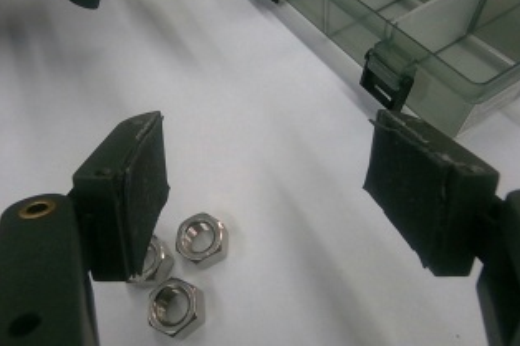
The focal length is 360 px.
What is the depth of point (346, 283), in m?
0.147
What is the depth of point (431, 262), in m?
0.080
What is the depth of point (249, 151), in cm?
19.0
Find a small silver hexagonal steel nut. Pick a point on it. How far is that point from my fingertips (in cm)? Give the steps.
Where the fingertips would meet: at (271, 168), depth ≈ 11.2 cm
Small silver hexagonal steel nut: at (176, 300), depth ≈ 15.2 cm
Forward = object depth - fingertip depth = 15.2 - 11.2 = 4.0 cm
Right of the fingertips ≈ -3.7 cm
Down from the fingertips ≈ 5.9 cm
Total distance = √(forward² + right² + down²) = √(4.0² + (-3.7)² + 5.9²) = 8.0 cm
